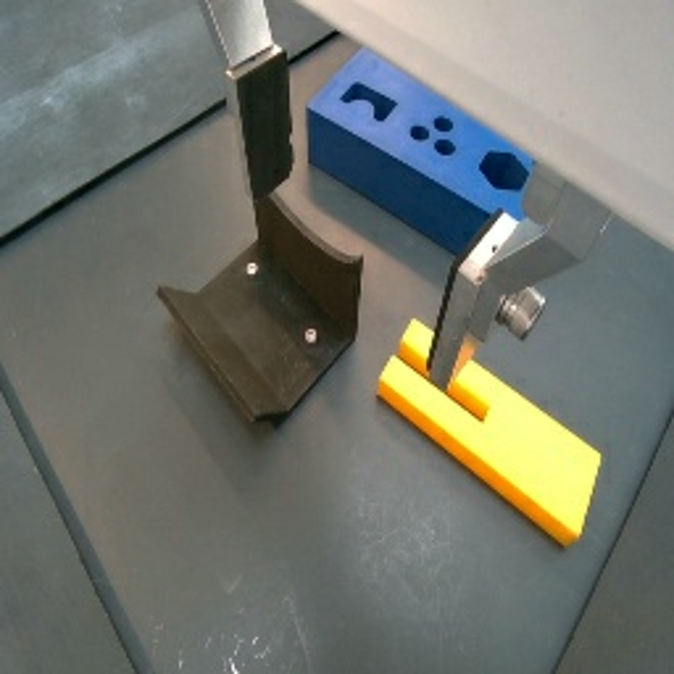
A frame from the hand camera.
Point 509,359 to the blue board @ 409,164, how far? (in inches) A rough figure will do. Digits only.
6

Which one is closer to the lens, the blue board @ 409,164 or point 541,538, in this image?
point 541,538

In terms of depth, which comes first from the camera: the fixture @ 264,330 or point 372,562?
point 372,562

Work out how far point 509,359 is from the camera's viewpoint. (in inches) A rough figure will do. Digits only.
13

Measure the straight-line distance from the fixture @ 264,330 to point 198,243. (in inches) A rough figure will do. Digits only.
4

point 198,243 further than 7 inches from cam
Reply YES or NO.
YES

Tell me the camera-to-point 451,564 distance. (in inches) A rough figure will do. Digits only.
11

